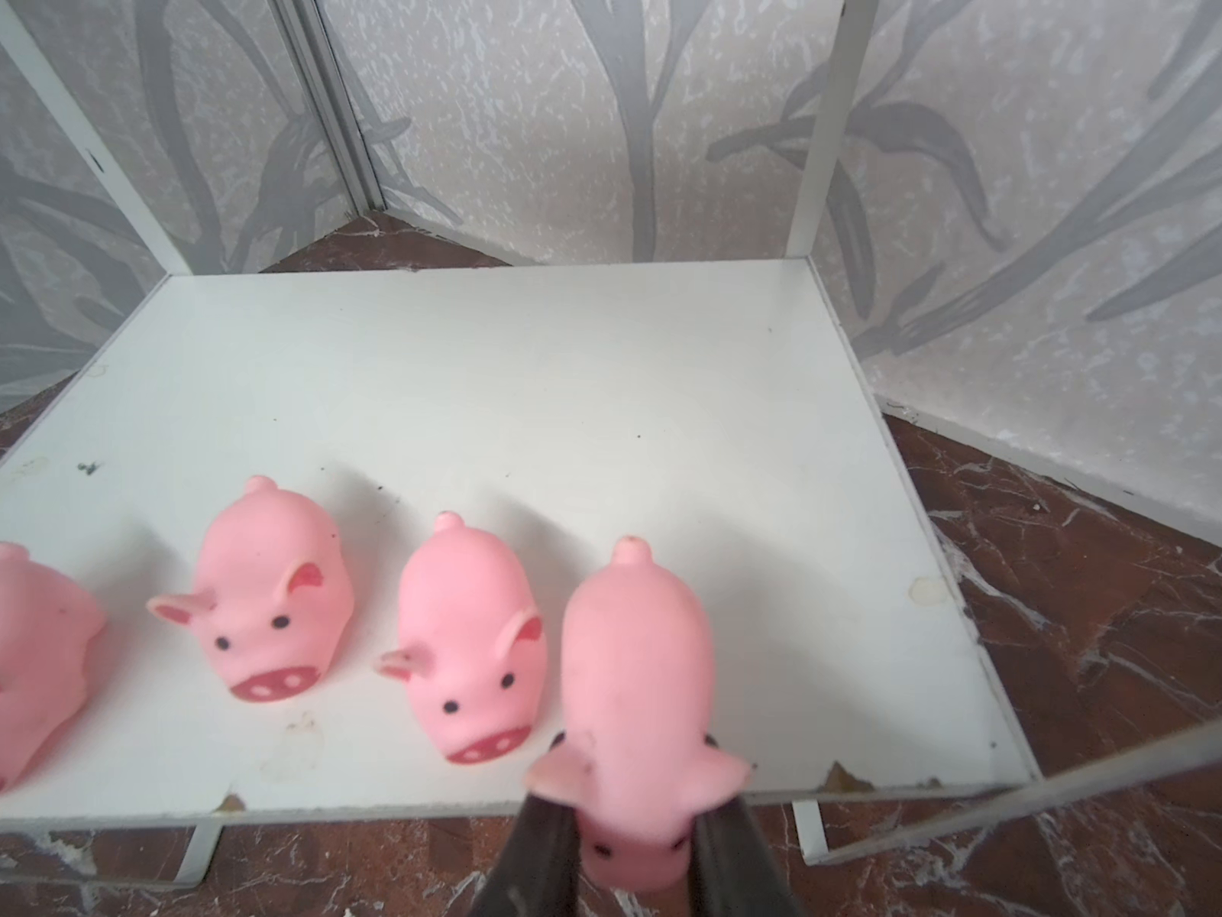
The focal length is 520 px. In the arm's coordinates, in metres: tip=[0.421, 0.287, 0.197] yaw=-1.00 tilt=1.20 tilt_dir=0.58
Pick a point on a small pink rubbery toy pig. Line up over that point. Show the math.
Small pink rubbery toy pig: at (266, 609)
Going straight down, the gripper lands at: (621, 757)
Gap right in the image ≈ -0.077 m
Gap up in the image ≈ 0.027 m
Image right, in the arm's axes = (cos(yaw), sin(yaw)) = (cos(-1.00), sin(-1.00)) = (0.540, -0.841)
Image up, in the arm's axes = (-sin(yaw), cos(yaw)) = (0.841, 0.540)
Move = gap right × image right + gap up × image up = -0.077 × (0.540, -0.841) + 0.027 × (0.841, 0.540) = (-0.019, 0.079) m
Goal = tip + move = (0.421, 0.287) + (-0.019, 0.079) = (0.402, 0.366) m
Distance to move = √((-0.019)² + 0.079²) = 0.081 m
Lined up already (within 0.02 m)? 0.081 ≥ 0.02, so no
